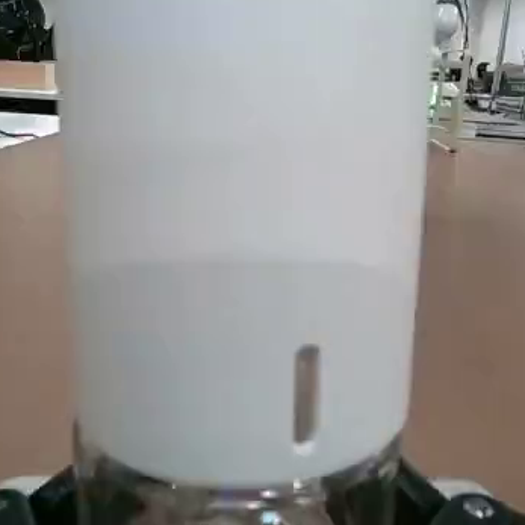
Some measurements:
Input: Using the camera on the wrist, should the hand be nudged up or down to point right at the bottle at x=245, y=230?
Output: Up.
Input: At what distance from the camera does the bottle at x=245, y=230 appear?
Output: 8.2 cm.
